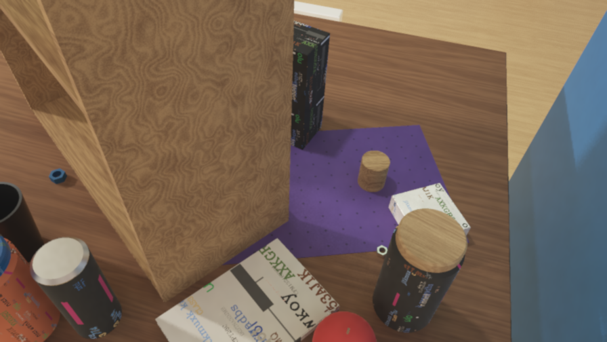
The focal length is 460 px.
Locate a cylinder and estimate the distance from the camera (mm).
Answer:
(373, 171), 647 mm

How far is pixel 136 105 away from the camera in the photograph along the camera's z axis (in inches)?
13.99

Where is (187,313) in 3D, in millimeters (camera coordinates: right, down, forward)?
(-134, 164, 535)

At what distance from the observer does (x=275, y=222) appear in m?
0.619

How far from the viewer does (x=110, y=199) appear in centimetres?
63.9

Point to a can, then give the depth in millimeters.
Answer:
(76, 286), 442 millimeters

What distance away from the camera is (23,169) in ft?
2.248

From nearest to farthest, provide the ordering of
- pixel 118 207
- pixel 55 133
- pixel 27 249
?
pixel 27 249
pixel 118 207
pixel 55 133

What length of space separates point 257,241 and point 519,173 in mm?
778

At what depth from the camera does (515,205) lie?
1.100m

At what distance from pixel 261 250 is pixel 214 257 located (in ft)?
0.203

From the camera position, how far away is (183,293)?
56.5 cm

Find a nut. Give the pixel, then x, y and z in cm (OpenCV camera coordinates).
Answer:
(55, 174), at (-36.0, 0.5, 67.5)

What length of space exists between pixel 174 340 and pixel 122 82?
30.9 centimetres

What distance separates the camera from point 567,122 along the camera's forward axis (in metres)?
0.900

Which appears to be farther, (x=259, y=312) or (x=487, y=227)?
(x=487, y=227)

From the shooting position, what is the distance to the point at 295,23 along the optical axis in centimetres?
64.8

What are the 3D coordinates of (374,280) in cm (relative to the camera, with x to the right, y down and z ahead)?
(9.0, 13.8, 58.7)

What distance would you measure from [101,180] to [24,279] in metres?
0.223

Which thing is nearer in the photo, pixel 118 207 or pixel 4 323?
pixel 4 323

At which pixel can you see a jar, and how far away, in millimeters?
(419, 269), 444 millimeters
